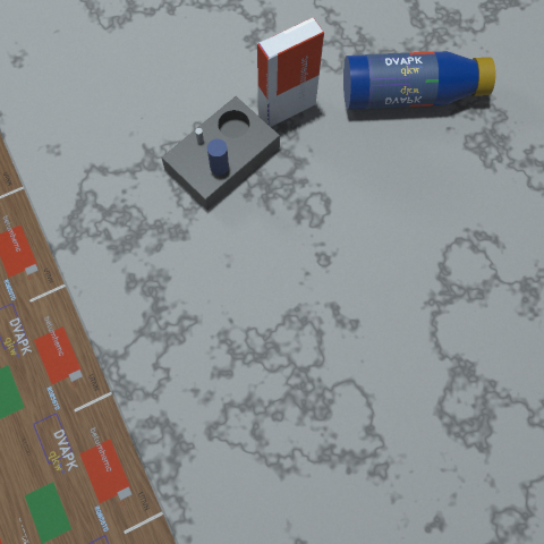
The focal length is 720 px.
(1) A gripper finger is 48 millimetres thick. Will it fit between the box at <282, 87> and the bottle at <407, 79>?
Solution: No.
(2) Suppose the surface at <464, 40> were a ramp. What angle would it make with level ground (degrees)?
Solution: 0
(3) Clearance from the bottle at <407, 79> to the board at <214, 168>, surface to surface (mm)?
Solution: 62
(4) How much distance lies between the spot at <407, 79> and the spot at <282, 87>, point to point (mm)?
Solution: 100
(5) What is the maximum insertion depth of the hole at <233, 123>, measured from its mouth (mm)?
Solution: 13
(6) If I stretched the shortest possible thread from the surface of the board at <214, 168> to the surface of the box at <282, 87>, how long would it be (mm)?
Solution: 5
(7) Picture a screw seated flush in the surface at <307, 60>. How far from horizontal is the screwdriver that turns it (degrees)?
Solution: 0
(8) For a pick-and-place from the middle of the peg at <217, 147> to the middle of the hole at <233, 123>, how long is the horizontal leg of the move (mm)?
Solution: 40
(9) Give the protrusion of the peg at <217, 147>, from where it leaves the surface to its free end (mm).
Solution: 30
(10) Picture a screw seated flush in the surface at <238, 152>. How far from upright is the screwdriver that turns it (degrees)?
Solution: 0
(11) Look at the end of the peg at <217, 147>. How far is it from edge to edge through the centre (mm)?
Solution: 15
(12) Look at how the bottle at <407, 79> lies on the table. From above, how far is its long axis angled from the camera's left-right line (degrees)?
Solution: 3
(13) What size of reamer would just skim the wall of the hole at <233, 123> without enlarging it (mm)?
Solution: 25
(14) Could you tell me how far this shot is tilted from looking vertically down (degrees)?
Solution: 20
